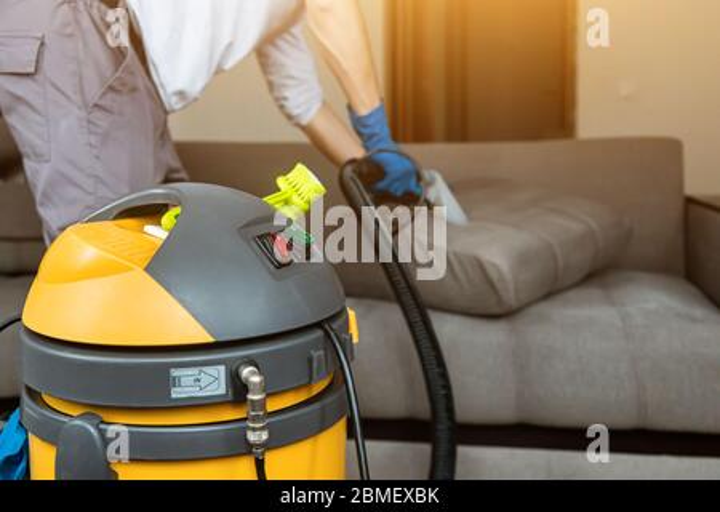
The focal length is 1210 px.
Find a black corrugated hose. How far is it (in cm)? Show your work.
Location: (415, 328)
Endpoints: (357, 162), (453, 476)
Size in the image = sqrt((453 - 357)^2 + (476 - 162)^2) = 328 px
Real size: about 52.5 cm
Distance from the camera = focal length * real size / size in the image = 1210 * 52.5 / 328 = 193.7 cm
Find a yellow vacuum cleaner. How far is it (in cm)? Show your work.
Location: (188, 343)
Endpoints: (24, 359), (354, 327)
Size in the image = sqrt((354 - 24)^2 + (359 - 327)^2) = 332 px
Real size: about 39.4 cm
Distance from the camera = focal length * real size / size in the image = 1210 * 39.4 / 332 = 143.6 cm
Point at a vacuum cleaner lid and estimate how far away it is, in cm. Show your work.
Location: (180, 274)
Endpoints: (36, 280), (330, 268)
Size in the image = sqrt((330 - 36)^2 + (280 - 268)^2) = 294 px
Real size: about 35.2 cm
Distance from the camera = focal length * real size / size in the image = 1210 * 35.2 / 294 = 144.9 cm
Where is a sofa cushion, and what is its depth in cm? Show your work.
Location: (516, 250)
Endpoints: (349, 292), (624, 221)
Size in the image = sqrt((624 - 349)^2 + (292 - 221)^2) = 284 px
Real size: about 53.0 cm
Distance from the camera = focal length * real size / size in the image = 1210 * 53.0 / 284 = 225.8 cm
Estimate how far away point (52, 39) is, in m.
1.902
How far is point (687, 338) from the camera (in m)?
2.042
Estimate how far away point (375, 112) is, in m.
2.174
